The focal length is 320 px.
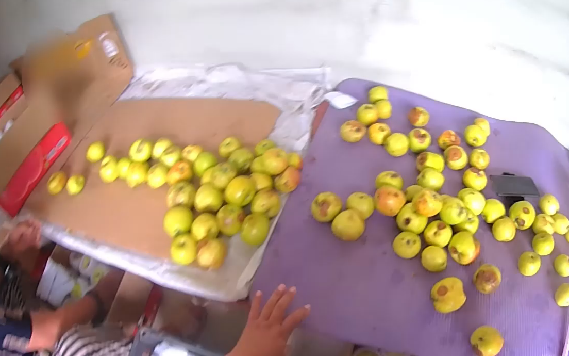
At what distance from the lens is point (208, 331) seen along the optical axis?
0.91 metres

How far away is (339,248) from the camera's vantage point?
63.7cm

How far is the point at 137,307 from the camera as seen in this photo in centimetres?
82.6

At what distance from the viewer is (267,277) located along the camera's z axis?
0.61 meters

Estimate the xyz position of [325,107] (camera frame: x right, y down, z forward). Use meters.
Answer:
(0.119, -0.217, 0.958)

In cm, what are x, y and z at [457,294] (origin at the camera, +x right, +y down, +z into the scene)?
(31.2, 20.6, 48.6)

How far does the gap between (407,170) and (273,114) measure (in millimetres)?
433

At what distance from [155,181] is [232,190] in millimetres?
242

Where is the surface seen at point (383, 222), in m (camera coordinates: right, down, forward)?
(0.214, 0.094, 0.655)

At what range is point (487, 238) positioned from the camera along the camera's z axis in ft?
2.03

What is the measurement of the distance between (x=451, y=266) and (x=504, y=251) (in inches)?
6.19

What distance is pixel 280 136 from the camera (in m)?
0.88

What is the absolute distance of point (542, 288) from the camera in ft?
1.67

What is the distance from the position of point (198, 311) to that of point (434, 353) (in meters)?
0.72

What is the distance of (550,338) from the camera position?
1.409 ft

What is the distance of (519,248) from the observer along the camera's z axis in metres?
0.58
